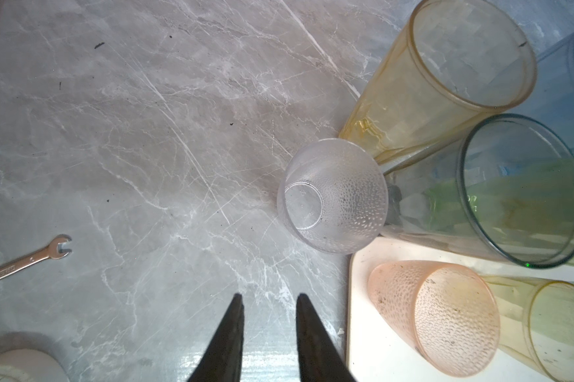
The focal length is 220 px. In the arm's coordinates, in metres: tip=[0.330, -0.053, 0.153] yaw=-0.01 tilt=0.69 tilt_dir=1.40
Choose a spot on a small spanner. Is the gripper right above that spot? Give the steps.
Small spanner: at (52, 253)
Going straight down, the gripper lands at: (251, 264)
Gap right in the image: about -0.189 m
Gap up in the image: about 0.014 m
Image right, in the arm's axes = (cos(yaw), sin(yaw)) = (cos(-0.01), sin(-0.01)) = (1.000, -0.010)
Image up, in the arm's axes = (-sin(yaw), cos(yaw)) = (0.010, 1.000)
Move = gap right * image right + gap up * image up = -0.189 * (1.000, -0.010) + 0.014 * (0.010, 1.000) = (-0.189, 0.016) m
Goal = tip + move = (0.330, -0.053) + (-0.189, 0.016) = (0.141, -0.037) m
Length of the move = sqrt((-0.189)^2 + 0.016^2) = 0.190 m
Lined up (within 0.02 m)? 0.190 >= 0.02, so no
